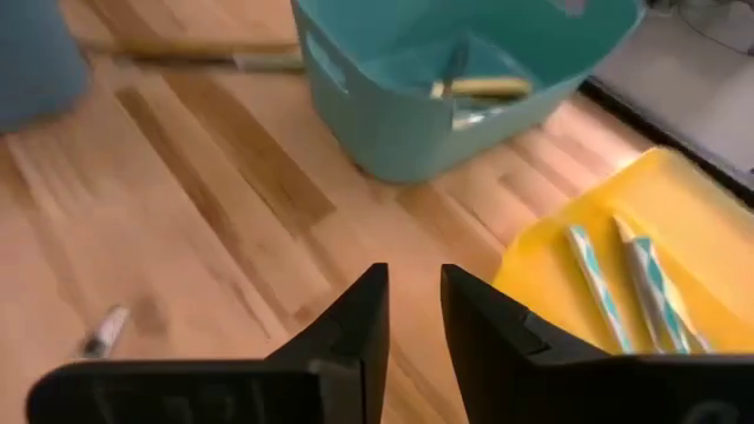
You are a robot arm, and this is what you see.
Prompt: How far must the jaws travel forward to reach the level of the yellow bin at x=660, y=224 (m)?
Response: Approx. 0.229 metres

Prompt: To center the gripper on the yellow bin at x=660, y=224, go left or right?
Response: Right

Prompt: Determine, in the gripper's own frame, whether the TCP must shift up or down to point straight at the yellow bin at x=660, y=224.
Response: Down

